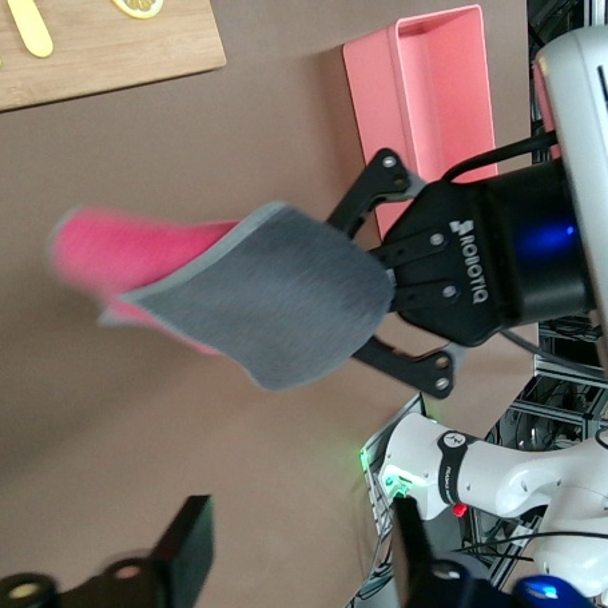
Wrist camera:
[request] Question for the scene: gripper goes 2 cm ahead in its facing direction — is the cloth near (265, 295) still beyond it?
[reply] Yes.
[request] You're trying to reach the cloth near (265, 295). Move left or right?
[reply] left
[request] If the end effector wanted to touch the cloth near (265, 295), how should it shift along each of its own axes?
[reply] Left 1.9 cm / up 7.0 cm / forward 5.8 cm.
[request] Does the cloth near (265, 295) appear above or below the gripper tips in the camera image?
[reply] Above.
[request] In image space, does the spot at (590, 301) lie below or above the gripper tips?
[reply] Above.
